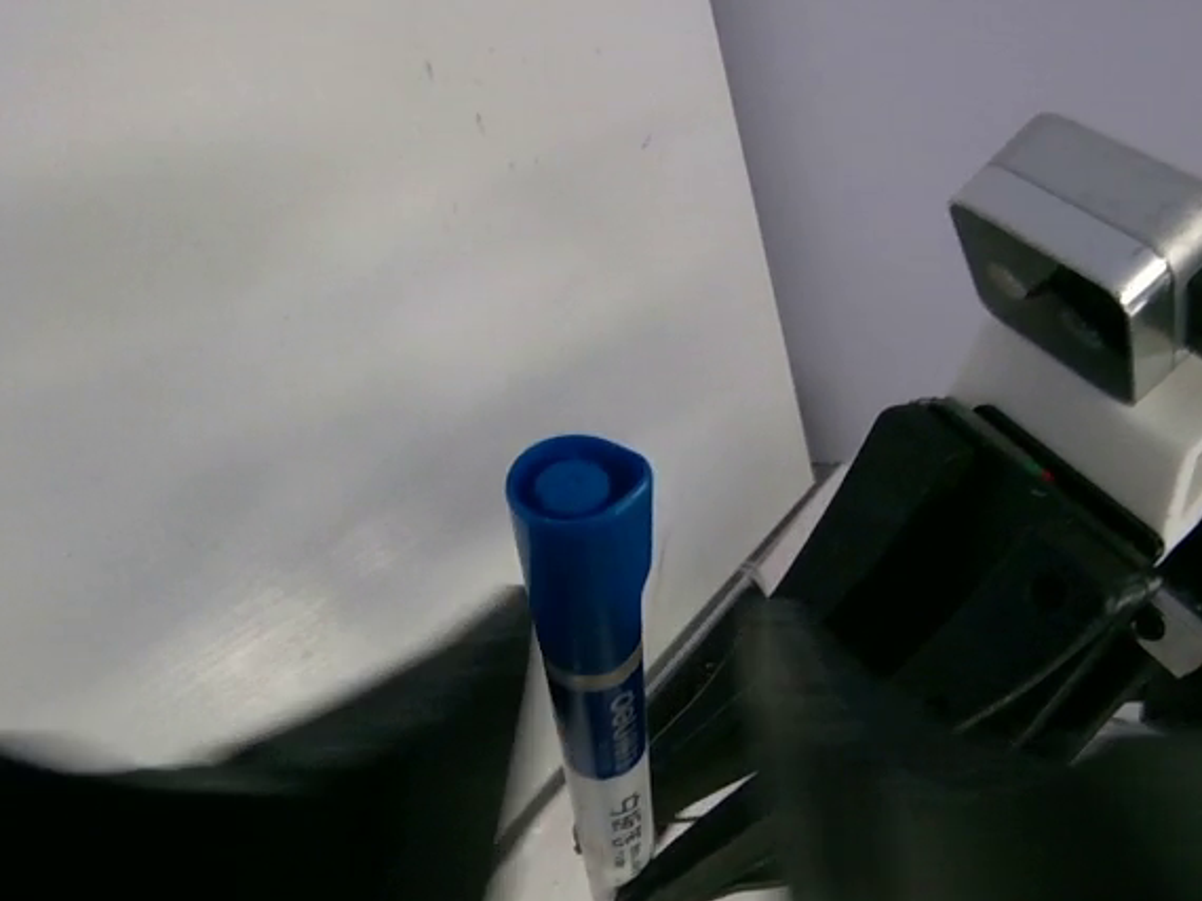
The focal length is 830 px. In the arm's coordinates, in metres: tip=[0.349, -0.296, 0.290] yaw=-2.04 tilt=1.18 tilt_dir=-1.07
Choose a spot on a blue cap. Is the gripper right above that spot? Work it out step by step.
Blue cap: at (578, 490)
Spot straight below the gripper: (80, 550)
Gap right in the picture ≈ -0.036 m (as if seen from straight overhead; perspective puts the point's pixel right of the landing spot)
Gap up in the picture ≈ 0.020 m
Picture right, in the arm's axes = (cos(yaw), sin(yaw)) = (cos(-2.04), sin(-2.04)) = (-0.452, -0.892)
Picture up, in the arm's axes = (-sin(yaw), cos(yaw)) = (0.892, -0.452)
Move = gap right × picture right + gap up × picture up = -0.036 × (-0.452, -0.892) + 0.020 × (0.892, -0.452) = (0.034, 0.023) m
Target = tip + move = (0.349, -0.296) + (0.034, 0.023) = (0.383, -0.273) m
Length of the move = √(0.034² + 0.023²) = 0.041 m
Lined up (within 0.02 m)? 0.041 ≥ 0.02, so no
